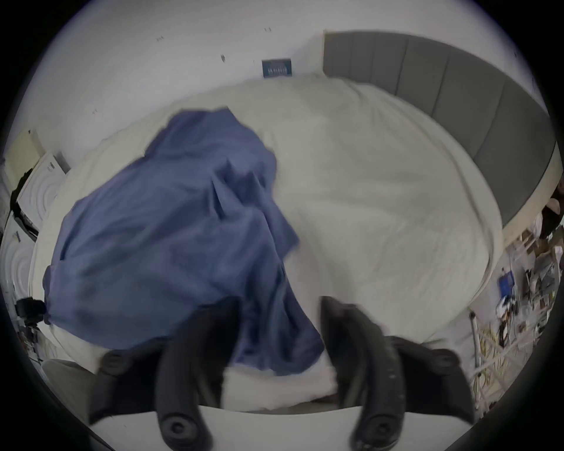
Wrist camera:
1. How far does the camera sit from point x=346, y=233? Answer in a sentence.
The camera sees point x=346, y=233 at a depth of 15.8 centimeters.
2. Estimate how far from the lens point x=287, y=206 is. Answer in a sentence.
The camera sees point x=287, y=206 at a depth of 17.8 centimeters.
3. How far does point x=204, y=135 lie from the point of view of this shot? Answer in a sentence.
Measured from the camera, point x=204, y=135 is 24.9 centimeters away.
